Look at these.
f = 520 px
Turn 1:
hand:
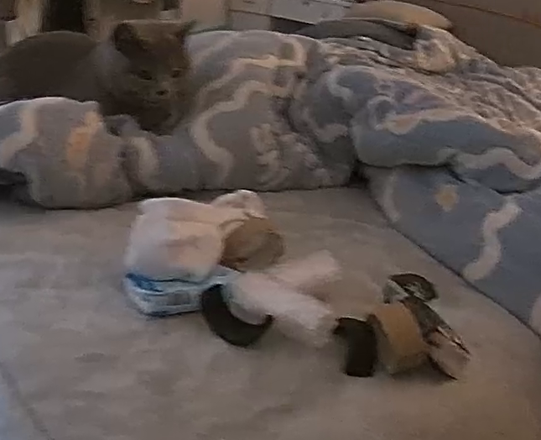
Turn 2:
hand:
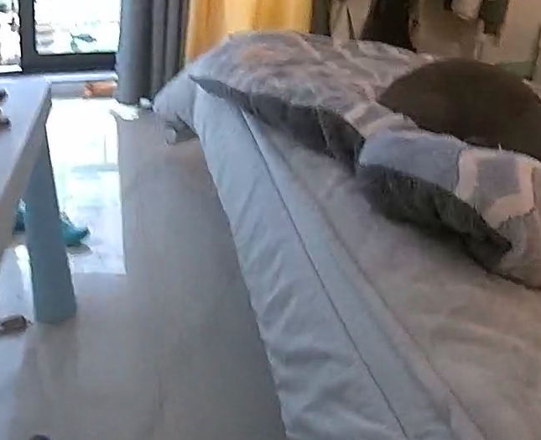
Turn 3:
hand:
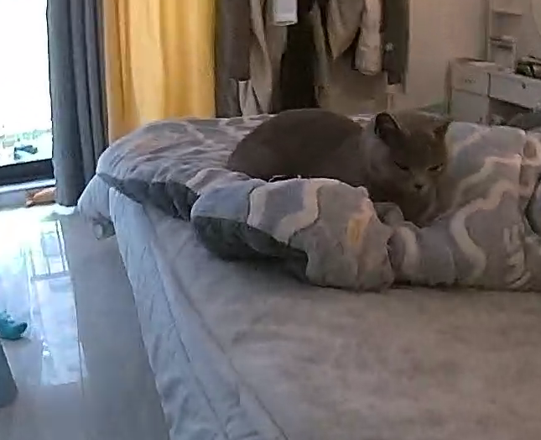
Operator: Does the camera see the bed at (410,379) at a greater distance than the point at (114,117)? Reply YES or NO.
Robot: NO
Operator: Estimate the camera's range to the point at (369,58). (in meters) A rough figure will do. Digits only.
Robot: 2.18
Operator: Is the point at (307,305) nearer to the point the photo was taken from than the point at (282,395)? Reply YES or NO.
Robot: NO
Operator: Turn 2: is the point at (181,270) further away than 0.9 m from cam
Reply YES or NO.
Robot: YES
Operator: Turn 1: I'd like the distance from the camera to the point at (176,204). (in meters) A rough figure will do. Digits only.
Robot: 0.35
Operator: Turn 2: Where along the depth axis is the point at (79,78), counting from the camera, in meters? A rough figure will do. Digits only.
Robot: 2.06
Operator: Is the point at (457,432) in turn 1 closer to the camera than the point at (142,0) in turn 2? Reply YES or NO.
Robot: YES
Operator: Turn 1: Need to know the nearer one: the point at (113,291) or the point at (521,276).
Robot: point at (113,291)
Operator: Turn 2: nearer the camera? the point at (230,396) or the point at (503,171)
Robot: point at (503,171)
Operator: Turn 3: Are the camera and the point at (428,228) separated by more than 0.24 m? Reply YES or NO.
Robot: YES
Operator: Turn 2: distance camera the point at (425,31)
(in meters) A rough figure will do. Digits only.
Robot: 2.15
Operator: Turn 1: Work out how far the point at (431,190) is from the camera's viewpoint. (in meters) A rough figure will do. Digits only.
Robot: 0.56
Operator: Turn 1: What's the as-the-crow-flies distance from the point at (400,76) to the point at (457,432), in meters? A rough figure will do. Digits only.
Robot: 0.44
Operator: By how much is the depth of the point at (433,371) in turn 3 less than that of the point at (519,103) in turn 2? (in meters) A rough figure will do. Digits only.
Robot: 0.15
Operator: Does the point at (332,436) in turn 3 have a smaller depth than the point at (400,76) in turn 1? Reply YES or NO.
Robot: YES
